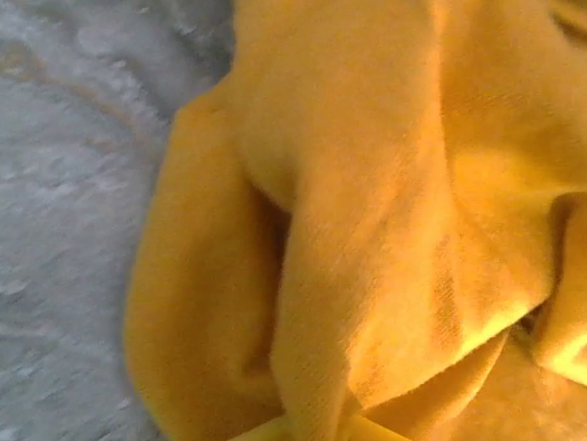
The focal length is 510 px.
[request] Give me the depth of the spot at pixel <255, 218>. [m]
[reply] 0.085 m
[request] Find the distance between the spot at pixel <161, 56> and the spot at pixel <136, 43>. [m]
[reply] 0.005 m
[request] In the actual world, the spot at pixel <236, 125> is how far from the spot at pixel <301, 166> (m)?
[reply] 0.020 m
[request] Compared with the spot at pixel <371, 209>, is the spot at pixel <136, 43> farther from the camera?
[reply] yes
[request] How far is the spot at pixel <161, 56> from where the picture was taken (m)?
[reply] 0.097 m
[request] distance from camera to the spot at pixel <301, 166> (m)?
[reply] 0.069 m
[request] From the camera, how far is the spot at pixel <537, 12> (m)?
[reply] 0.076 m
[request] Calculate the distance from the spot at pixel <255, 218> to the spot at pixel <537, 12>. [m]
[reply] 0.053 m
